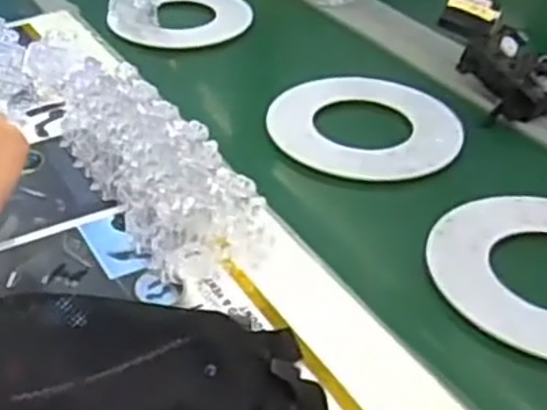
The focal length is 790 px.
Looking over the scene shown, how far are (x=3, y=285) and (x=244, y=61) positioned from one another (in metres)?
0.503

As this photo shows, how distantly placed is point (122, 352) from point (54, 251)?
0.562ft

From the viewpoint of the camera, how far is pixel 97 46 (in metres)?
0.950

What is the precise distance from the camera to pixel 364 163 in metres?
0.832

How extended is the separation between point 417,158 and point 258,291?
0.844 ft

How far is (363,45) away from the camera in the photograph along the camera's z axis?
1040mm

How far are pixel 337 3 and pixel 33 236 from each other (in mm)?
621

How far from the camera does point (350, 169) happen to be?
32.65 inches

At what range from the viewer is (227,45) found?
3.468ft

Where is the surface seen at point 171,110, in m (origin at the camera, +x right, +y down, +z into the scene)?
(-0.096, -0.089, 0.741)

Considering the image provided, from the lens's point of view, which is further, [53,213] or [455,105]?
[455,105]

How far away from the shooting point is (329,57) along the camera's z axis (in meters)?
1.023

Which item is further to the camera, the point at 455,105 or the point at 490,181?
the point at 455,105

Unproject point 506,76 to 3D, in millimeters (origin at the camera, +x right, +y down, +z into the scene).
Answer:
(237, -136, 887)

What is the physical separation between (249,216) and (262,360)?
141mm

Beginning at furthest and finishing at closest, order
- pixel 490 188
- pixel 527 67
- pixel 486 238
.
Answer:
pixel 527 67, pixel 490 188, pixel 486 238

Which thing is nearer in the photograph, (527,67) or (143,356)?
(143,356)

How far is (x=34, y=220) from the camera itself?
0.704 metres

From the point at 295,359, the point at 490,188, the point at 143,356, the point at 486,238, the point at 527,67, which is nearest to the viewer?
the point at 143,356

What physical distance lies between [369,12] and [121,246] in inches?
22.45

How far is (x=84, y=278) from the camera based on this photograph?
65.4 centimetres

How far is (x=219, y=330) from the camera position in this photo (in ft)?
1.875

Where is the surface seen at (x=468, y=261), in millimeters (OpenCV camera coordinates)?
(156, 45, 705)
